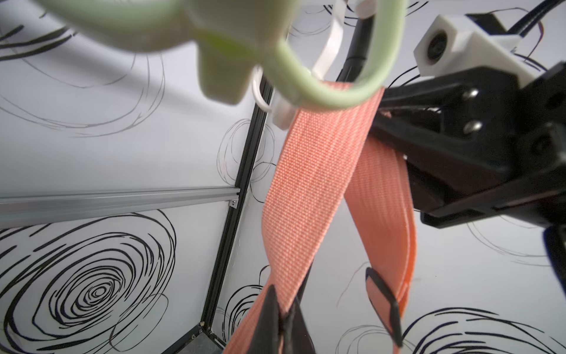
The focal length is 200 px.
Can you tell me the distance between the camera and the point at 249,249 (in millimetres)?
608

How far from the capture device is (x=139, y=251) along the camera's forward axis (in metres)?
0.399

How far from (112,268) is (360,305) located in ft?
1.731

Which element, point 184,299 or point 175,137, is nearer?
point 175,137

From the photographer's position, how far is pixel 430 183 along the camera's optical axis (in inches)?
4.86

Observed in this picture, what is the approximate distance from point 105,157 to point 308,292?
0.515 metres

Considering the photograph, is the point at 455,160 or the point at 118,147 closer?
the point at 455,160

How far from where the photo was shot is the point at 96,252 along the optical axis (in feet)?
1.088

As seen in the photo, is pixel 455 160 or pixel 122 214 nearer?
pixel 455 160

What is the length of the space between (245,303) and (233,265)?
4.39 inches

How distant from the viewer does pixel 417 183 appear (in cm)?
12.5

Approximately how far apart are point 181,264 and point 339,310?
16.28 inches

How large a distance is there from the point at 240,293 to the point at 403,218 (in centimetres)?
62.7

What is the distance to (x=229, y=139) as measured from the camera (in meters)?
0.526

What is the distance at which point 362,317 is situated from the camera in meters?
0.465

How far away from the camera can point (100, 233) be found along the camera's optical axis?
1.077 feet

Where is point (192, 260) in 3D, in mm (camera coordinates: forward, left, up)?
(539, 247, -214)

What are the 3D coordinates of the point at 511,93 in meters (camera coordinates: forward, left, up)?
(0.100, -0.114, 0.039)

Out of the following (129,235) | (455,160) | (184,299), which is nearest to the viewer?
(455,160)

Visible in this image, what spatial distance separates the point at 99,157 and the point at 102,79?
0.105 metres

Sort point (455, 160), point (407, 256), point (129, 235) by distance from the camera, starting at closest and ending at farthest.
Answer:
point (455, 160) → point (407, 256) → point (129, 235)

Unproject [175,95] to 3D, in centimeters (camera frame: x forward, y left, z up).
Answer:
(36.3, 19.8, 14.1)

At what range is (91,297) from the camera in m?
0.343
